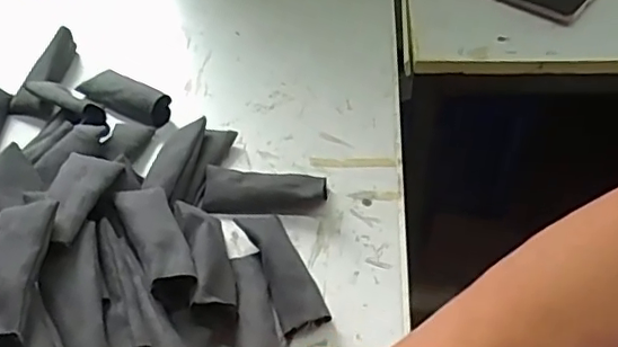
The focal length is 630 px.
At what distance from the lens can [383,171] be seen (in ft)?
1.837

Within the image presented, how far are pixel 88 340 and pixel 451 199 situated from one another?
849mm

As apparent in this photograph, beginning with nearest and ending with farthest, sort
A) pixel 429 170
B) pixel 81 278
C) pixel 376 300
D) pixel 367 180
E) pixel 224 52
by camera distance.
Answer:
pixel 81 278, pixel 376 300, pixel 367 180, pixel 224 52, pixel 429 170

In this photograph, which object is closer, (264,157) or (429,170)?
(264,157)

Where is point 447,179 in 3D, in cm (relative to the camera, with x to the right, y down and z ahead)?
(23.9, 1.1, 109.5)

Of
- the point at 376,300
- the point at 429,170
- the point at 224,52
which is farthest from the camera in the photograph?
the point at 429,170

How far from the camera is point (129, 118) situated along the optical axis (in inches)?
24.22

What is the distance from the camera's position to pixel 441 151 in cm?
104.2

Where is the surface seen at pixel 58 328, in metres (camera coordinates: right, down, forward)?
(-0.154, 0.095, 0.387)

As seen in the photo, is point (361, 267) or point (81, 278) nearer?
point (81, 278)

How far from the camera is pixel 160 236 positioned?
0.446 m

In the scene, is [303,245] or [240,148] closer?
[303,245]

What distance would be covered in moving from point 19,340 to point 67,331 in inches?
1.16

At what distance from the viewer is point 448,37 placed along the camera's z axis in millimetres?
677

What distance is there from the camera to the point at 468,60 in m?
0.634

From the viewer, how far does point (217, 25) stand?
0.718 m

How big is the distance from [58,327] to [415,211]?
853 millimetres

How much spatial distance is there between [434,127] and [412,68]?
0.368 meters

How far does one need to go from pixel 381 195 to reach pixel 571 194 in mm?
672

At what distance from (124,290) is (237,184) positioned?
147 mm

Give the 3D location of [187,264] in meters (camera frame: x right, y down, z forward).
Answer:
(-0.084, 0.063, 0.438)

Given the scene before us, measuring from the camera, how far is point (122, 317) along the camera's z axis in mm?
413

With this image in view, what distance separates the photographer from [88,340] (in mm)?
386
